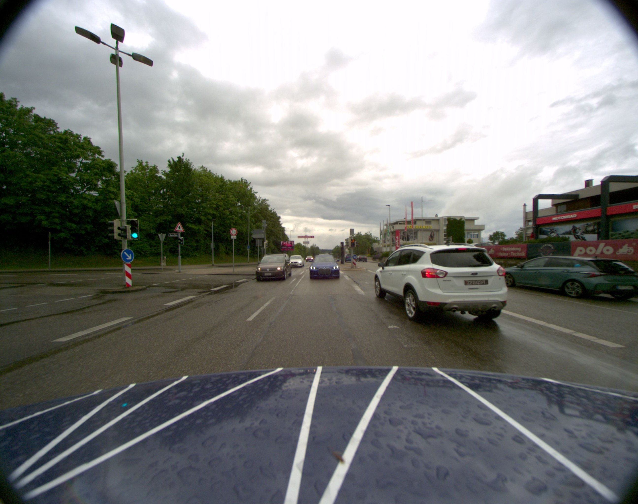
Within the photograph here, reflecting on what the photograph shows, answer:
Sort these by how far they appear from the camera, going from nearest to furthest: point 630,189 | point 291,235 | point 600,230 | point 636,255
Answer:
point 636,255 < point 600,230 < point 630,189 < point 291,235

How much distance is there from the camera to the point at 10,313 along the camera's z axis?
21.7 feet

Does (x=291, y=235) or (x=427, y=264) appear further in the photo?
(x=291, y=235)

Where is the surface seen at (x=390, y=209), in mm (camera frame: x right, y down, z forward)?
(12638, -8114, 40147)

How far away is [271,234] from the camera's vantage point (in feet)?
177

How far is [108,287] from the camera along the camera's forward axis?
1121 cm

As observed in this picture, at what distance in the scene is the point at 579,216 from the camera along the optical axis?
25275mm

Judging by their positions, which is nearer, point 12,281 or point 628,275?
point 628,275

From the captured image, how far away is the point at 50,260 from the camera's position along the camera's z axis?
872 inches

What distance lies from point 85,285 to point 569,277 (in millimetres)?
21202

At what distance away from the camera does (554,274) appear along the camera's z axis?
26.8 ft

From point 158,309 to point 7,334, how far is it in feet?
9.14

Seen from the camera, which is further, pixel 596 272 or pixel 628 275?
pixel 596 272

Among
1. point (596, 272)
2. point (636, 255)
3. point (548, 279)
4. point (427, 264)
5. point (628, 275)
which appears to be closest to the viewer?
point (427, 264)

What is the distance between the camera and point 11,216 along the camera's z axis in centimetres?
1917

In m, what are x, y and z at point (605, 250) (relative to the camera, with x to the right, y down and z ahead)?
(13.33, -0.17, 10.47)

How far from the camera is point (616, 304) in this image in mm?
7118

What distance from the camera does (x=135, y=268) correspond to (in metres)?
23.1

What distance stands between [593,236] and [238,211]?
46.4 metres

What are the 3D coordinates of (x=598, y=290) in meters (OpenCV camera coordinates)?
(8.57, 1.11, 6.89)

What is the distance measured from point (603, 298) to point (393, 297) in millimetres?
6679

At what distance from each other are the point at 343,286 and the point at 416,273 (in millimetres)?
6196

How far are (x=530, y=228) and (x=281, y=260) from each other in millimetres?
38196
